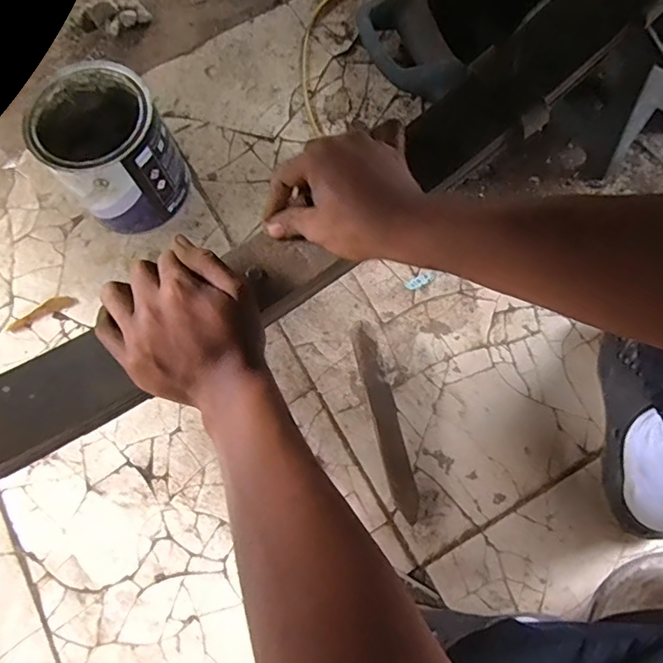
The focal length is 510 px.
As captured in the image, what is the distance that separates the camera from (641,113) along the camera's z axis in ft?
2.246

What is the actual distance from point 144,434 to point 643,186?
74.7cm

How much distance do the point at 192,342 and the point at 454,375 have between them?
384 millimetres

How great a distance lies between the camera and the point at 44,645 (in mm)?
563

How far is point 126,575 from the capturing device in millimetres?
590

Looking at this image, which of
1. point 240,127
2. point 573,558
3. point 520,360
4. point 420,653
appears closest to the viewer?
point 420,653

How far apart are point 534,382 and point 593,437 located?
91mm

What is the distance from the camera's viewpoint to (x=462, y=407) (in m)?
0.628

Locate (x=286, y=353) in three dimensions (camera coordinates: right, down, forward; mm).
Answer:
(-58, 29, 660)

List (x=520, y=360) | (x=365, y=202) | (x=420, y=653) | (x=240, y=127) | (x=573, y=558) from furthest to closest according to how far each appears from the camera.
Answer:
(x=240, y=127) > (x=520, y=360) > (x=573, y=558) > (x=365, y=202) > (x=420, y=653)

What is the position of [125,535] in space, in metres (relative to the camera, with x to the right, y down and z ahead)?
(-0.243, 0.241, 0.600)

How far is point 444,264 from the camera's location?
34.0 centimetres

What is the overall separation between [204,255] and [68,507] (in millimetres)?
414

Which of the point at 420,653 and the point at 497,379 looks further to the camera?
the point at 497,379

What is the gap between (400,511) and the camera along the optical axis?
0.588m

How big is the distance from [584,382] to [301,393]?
1.147 ft

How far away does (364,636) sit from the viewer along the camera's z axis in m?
0.215

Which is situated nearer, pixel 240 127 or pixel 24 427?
pixel 24 427

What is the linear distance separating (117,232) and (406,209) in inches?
19.43

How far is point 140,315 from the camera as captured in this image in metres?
0.354

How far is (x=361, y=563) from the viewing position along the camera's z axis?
0.253m

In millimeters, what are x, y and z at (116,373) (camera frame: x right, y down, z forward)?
(-163, 32, 386)

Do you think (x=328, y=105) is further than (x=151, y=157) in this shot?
Yes
